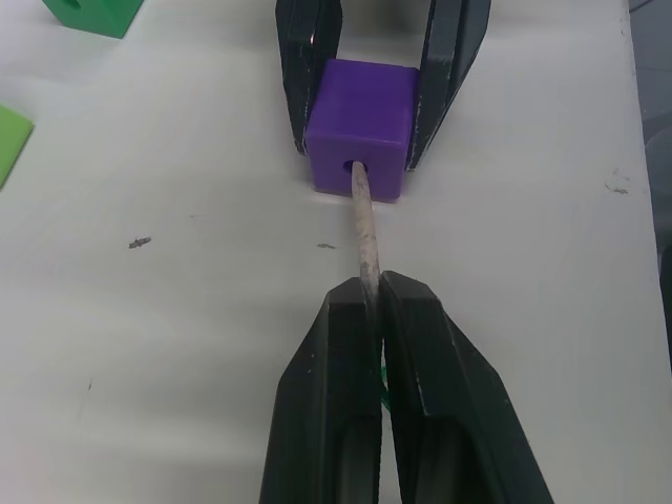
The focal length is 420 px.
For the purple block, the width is 1.1 in.
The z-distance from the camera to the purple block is 4.4 in.
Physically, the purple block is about 1.5 in in length.
